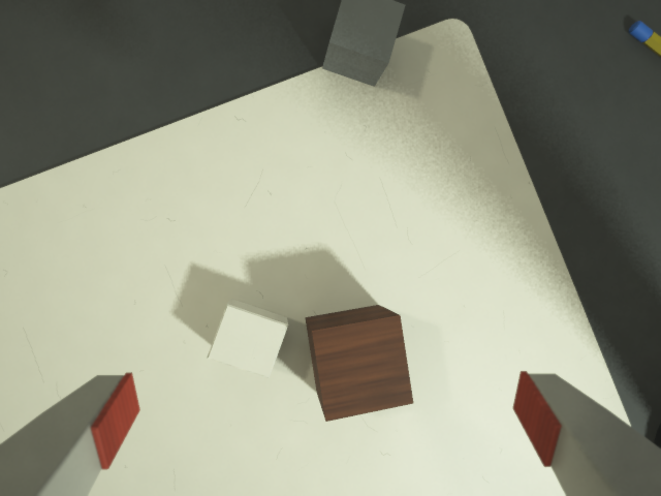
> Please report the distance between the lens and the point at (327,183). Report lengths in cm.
Looks like 28.4 cm.
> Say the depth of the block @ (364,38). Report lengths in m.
It's 0.251 m away.
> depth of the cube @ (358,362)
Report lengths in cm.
23.6 cm from the camera.
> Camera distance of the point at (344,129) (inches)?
The depth is 11.2 in.
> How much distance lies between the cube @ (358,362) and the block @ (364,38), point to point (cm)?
18.2 cm
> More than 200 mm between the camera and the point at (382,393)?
yes
